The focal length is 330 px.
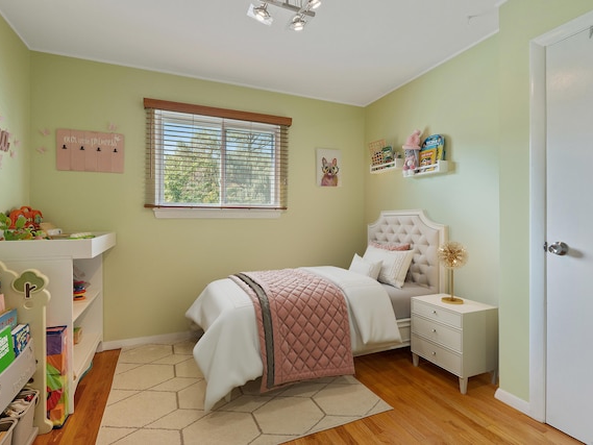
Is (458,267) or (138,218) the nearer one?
(458,267)

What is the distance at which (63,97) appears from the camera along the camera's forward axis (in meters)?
2.81

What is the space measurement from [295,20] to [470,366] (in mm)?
2520

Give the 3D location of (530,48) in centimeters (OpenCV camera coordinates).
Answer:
(136, -101, 192)

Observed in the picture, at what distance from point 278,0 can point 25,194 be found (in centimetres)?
246

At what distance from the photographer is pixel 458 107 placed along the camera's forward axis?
2.81 meters

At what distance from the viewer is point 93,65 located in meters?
2.89

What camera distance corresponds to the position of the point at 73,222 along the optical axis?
283 centimetres

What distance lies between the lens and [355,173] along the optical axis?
4029 millimetres

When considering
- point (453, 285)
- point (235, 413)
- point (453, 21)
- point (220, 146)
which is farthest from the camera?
point (220, 146)

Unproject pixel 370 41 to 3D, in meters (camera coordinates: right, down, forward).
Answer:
(0.58, -1.42, 2.59)

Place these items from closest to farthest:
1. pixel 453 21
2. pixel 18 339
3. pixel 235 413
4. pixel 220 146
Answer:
1. pixel 18 339
2. pixel 235 413
3. pixel 453 21
4. pixel 220 146

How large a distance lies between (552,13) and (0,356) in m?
3.25

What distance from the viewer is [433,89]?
3.06 metres

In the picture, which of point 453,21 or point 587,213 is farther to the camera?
point 453,21

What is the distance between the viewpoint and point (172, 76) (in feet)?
10.3

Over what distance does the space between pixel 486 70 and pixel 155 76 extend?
2.85 metres

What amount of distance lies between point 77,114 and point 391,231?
316cm

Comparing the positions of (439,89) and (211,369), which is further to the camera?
(439,89)

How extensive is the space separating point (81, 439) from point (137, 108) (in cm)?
258

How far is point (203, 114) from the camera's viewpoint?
322 centimetres

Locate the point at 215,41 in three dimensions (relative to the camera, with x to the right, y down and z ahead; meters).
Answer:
(-0.64, -1.43, 2.58)

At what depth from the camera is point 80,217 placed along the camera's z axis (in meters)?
2.85
